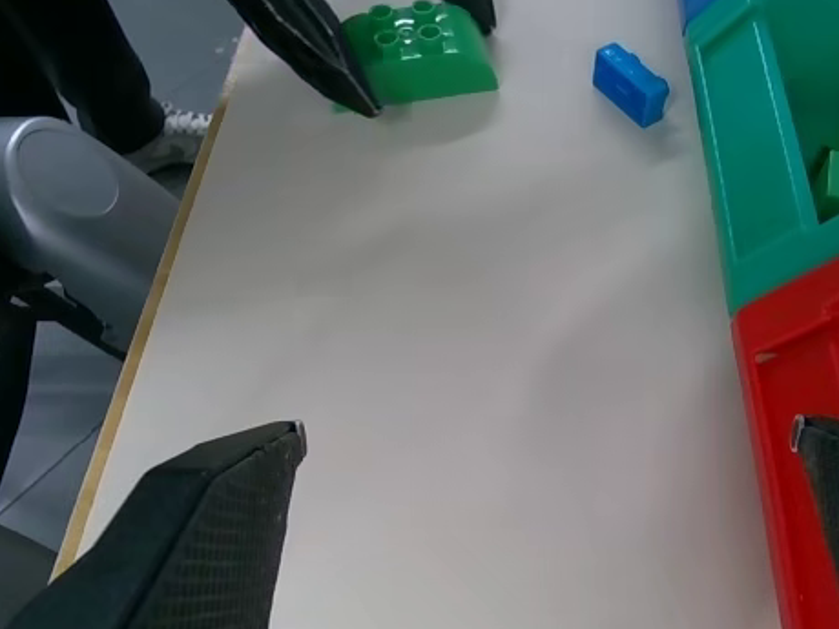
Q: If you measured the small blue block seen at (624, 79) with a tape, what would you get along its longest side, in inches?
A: 1.3 inches
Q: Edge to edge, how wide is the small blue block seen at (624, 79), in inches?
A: 0.7 inches
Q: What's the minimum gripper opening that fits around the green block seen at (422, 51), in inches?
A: 1.8 inches
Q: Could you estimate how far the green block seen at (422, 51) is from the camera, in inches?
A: 10.3 inches
